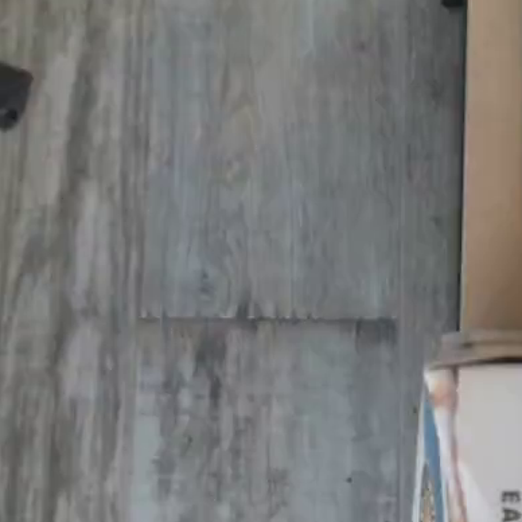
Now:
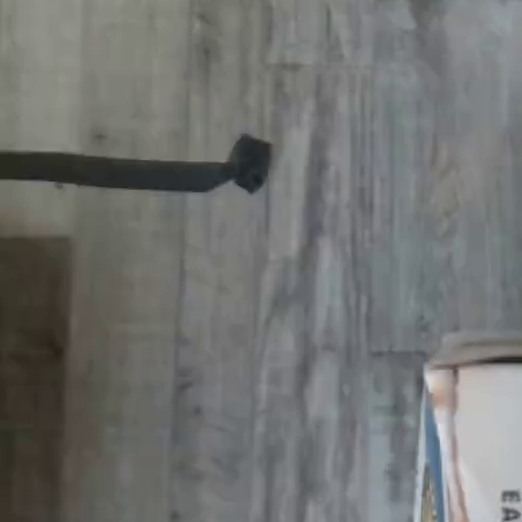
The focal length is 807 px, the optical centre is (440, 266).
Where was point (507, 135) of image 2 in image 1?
[312, 64]
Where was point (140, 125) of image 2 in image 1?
out of view
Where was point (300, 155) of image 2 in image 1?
[64, 85]
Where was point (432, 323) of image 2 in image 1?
[217, 283]
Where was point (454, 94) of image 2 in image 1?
[249, 17]
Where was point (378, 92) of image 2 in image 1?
[160, 12]
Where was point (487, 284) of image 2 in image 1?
[284, 238]
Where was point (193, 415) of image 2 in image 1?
out of view
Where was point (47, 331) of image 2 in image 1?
out of view
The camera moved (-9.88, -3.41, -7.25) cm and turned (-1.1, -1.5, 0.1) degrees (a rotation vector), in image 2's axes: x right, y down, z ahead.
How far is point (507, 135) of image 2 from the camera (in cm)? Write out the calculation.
Match in image 1: (312, 64)
Lens distortion: small
With the camera's turn undone = (312, 64) rotated by (1.1, 1.5, -0.1) degrees = (333, 48)
Disparity in x = 333 − 507 = -174 px
Pixels from centre = 333 − 440 = -107 px
Depth = (focal length × move right − pixels from centre × move ahead) ÷ disparity = (807 × (-9.88) − (-107) × (-7.25)) ÷ (-174) = (-7973.16 − 775.75) ÷ (-174) = -8748.91 ÷ (-174) = 50.3 cm
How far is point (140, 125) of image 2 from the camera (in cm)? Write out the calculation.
Match in image 1: out of view, so can't triangulate
Depth by eye ≈ 50.7 cm
